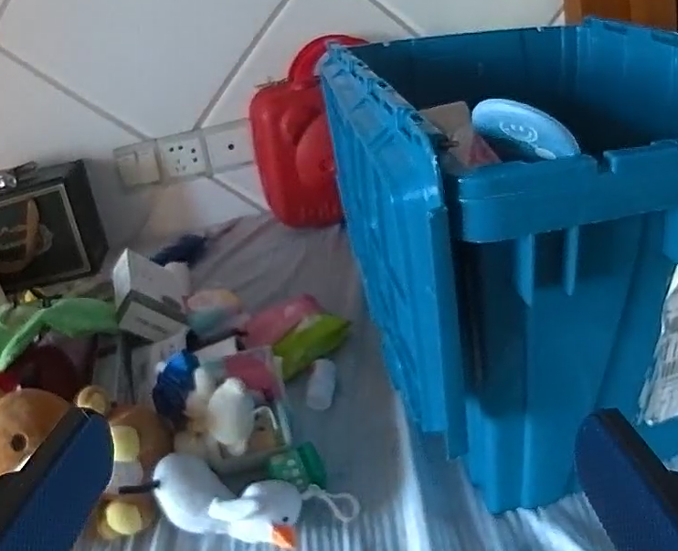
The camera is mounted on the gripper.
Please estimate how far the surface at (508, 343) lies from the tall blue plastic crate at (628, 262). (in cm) 7.9cm.
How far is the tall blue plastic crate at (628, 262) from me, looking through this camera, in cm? 27.4cm.
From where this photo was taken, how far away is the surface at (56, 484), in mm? 88mm.
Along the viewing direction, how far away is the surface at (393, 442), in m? 0.486m.
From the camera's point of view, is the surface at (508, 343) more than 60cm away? No.
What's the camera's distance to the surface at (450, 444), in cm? 29.6cm.
